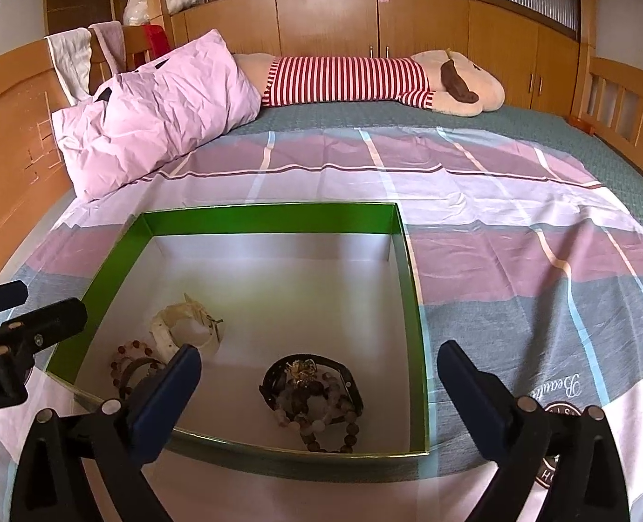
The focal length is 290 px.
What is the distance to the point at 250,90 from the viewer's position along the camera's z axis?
0.656 m

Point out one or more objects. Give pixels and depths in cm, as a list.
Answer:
- jewelry [311,395]: 19.0 cm

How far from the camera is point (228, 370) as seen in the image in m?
0.220

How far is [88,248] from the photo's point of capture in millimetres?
363

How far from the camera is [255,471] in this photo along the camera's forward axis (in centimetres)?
16.0

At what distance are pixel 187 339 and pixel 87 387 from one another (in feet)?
0.387

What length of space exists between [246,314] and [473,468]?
0.236 m

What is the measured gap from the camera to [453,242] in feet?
1.034

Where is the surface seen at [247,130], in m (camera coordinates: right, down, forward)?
(-0.189, -0.337, 0.668)

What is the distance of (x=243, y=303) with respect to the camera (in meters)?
0.271

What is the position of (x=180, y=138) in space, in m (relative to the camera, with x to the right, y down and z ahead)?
(-0.316, -0.275, 0.546)

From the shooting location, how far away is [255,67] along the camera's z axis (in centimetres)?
75.1

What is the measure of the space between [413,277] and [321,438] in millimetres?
131

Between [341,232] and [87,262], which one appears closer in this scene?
[341,232]

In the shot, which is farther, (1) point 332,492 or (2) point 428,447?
(1) point 332,492

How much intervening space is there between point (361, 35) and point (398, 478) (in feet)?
4.063

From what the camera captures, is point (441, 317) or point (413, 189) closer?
point (441, 317)

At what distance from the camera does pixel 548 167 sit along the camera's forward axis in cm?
47.0
